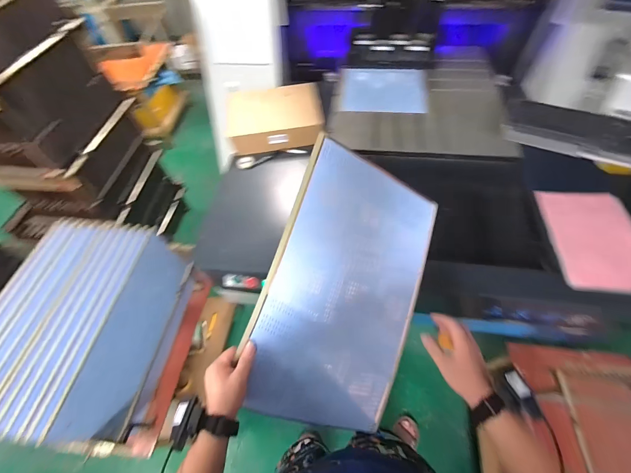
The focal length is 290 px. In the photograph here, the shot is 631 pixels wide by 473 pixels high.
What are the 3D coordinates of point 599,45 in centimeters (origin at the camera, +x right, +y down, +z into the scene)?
(90.5, -60.9, 91.8)

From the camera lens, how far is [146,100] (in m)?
2.150

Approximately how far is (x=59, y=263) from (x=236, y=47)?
977 millimetres

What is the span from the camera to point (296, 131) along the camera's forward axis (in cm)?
101.4

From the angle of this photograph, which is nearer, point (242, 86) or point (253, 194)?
point (253, 194)

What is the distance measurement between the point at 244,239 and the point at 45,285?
0.552 metres

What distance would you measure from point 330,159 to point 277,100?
582mm

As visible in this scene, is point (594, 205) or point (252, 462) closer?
point (594, 205)

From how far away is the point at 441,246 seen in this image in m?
0.884

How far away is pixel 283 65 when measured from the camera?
1151mm

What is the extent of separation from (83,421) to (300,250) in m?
0.657

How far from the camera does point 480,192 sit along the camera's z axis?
0.821 m

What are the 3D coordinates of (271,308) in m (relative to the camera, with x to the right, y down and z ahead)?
(-0.075, 0.123, 0.496)

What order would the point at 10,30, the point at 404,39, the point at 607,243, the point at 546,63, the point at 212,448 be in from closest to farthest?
the point at 212,448, the point at 607,243, the point at 10,30, the point at 546,63, the point at 404,39

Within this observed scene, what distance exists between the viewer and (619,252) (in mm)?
788

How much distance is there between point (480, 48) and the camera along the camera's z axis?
4.394 feet

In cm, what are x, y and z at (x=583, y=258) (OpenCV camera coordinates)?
(80.6, 6.7, 86.5)

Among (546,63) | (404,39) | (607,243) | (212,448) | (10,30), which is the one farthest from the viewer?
(404,39)

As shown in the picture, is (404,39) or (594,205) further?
(404,39)

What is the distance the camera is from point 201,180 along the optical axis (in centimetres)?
193.0

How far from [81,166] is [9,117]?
0.241m

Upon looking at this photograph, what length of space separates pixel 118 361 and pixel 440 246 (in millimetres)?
960

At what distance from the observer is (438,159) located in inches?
34.09
